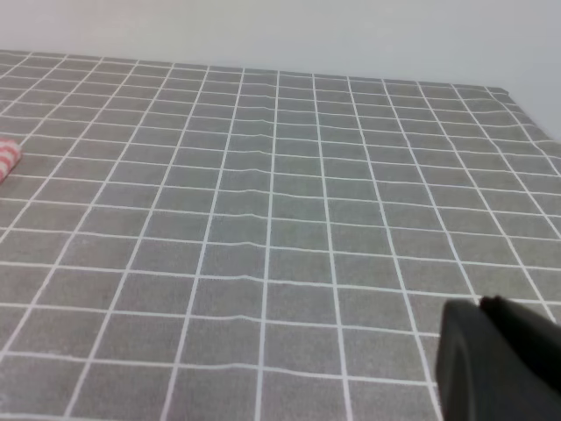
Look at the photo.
| distance from the point at 74,257 to the point at 284,158 (millimeters) | 234 |
| the point at 74,257 distance from viewpoint (millimeters) | 383 |
| camera-to-point at 30,317 distance (millimeters) | 330 |
| the point at 518,54/the point at 225,276 closer to camera | point at 225,276 |
| greater camera distance (the point at 251,296, the point at 284,158) | point at 284,158 |
| the point at 131,315 depth estimate (millimeters) | 338 |
| direct distance the point at 131,315–the point at 251,296 (millimeters) | 78 |
